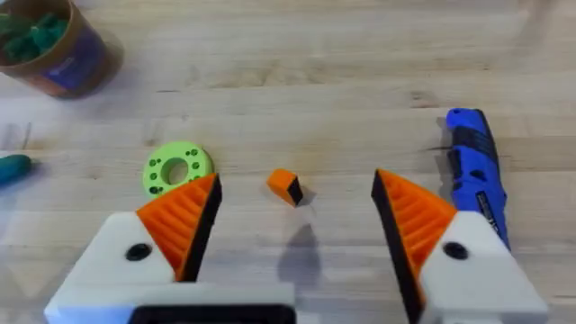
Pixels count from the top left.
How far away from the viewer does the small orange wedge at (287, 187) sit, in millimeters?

~332 mm

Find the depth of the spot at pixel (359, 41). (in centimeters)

~48.8 cm

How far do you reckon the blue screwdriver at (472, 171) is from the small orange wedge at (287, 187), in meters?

~0.212 m

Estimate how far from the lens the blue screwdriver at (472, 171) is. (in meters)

~0.370 m

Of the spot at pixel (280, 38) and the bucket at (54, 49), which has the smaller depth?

The bucket at (54, 49)

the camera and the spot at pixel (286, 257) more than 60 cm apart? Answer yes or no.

No

